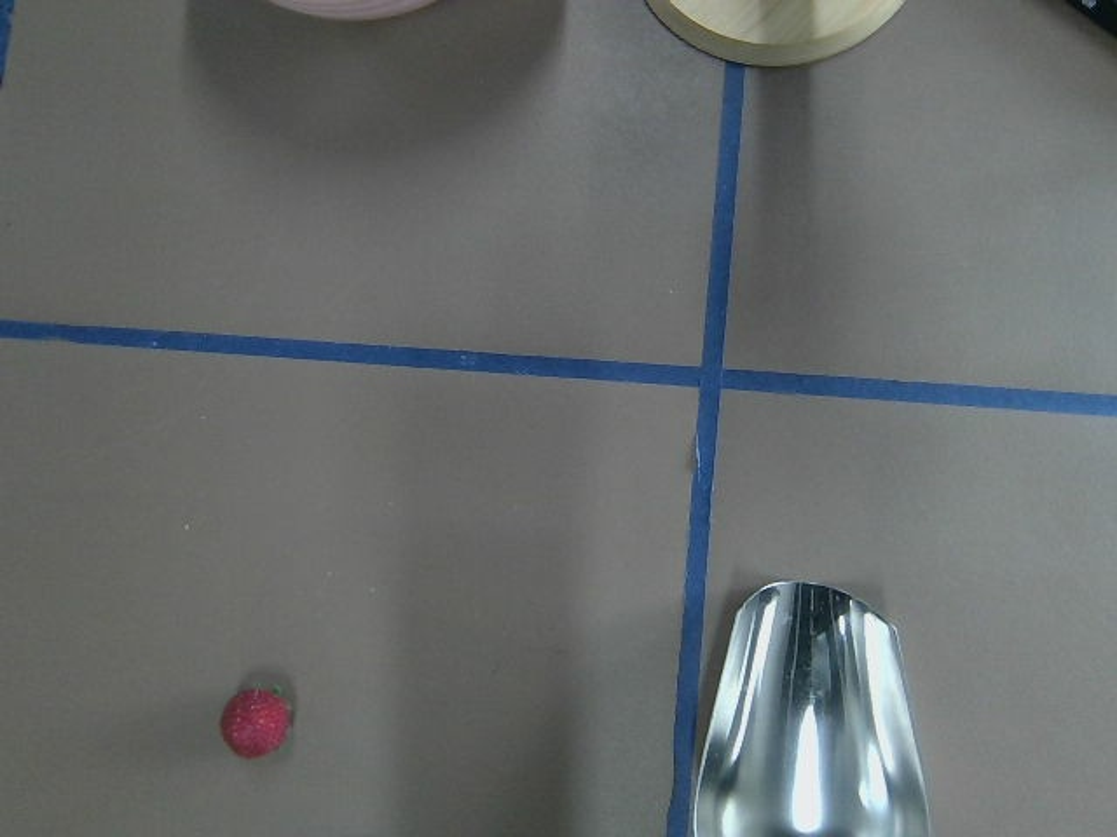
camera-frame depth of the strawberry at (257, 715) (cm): 38.0
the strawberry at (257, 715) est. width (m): 0.031
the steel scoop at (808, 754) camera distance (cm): 35.6
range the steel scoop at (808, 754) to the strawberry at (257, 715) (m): 0.253
